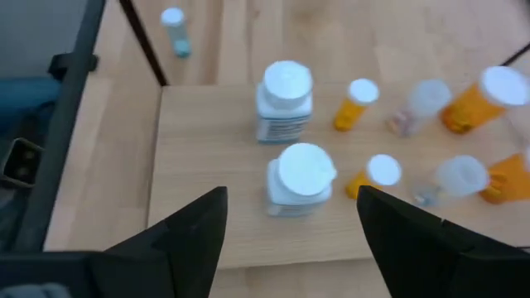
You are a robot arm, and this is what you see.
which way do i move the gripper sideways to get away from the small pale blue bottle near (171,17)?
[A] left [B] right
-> [B] right
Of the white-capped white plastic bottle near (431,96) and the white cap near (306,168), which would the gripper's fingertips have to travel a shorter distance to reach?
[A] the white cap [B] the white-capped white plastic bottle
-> [A] the white cap
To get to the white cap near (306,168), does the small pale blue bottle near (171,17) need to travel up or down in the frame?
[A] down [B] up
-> [A] down
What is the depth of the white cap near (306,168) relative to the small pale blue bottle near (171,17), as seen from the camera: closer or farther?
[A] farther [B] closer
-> [B] closer
